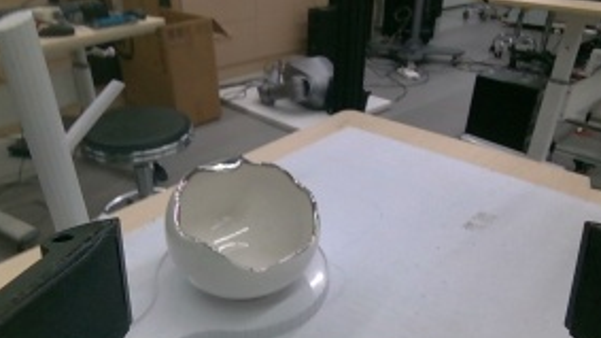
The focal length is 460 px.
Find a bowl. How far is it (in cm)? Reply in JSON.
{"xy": [243, 217], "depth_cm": 44.8}
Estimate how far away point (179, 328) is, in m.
0.386
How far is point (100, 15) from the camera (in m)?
1.637
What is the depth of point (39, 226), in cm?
165.7
